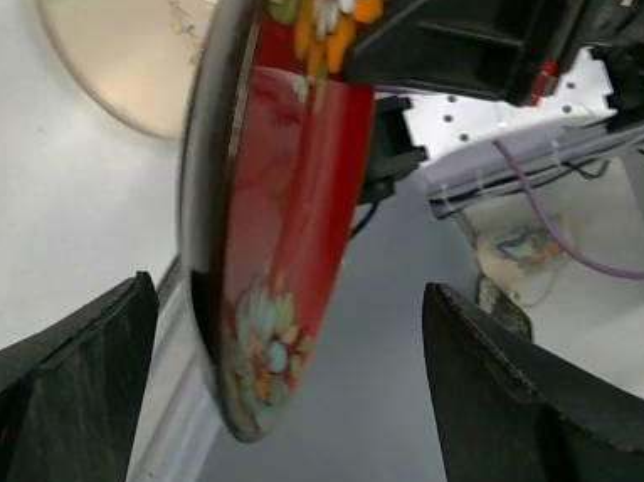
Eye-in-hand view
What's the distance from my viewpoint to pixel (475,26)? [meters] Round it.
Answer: 0.25 meters.
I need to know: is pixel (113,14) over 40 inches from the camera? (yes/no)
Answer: No.
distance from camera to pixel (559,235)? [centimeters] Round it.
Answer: 97 centimeters.
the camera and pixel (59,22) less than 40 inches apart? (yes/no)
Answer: Yes.
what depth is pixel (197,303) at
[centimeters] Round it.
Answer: 13 centimeters.
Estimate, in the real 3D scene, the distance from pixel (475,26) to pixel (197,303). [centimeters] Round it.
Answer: 18 centimeters.
